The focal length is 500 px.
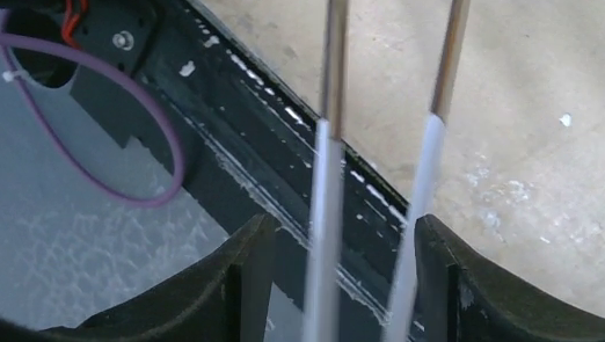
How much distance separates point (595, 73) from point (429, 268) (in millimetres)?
169

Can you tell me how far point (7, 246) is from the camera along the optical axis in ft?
1.737

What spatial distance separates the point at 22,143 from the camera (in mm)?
465

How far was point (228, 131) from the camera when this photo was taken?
348mm

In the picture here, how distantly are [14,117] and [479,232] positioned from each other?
15.94 inches

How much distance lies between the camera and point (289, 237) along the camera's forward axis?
343 millimetres

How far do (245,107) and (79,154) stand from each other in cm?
17.7

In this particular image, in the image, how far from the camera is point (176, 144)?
1.187ft

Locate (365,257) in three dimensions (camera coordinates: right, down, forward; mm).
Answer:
(41, 56, 321)

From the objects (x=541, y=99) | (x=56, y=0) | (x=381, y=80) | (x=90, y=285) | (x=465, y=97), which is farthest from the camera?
(x=90, y=285)

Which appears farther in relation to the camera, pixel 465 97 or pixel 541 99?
pixel 465 97

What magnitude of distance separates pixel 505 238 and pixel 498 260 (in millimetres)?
15

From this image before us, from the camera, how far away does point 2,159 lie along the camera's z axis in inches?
19.18

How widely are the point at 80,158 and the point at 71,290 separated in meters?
0.144

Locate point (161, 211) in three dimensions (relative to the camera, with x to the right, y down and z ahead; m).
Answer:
(-0.108, 0.031, 0.400)

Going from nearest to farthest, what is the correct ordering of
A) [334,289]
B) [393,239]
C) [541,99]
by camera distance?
1. [541,99]
2. [393,239]
3. [334,289]

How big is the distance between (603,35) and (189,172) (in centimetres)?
27.6

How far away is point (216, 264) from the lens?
104mm

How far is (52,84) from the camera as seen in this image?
0.421 meters

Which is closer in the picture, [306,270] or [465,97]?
[465,97]

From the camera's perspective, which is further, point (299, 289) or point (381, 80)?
point (299, 289)

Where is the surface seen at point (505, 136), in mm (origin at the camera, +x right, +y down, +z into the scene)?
(108, -19, 257)

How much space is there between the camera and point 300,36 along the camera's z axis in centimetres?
30.3
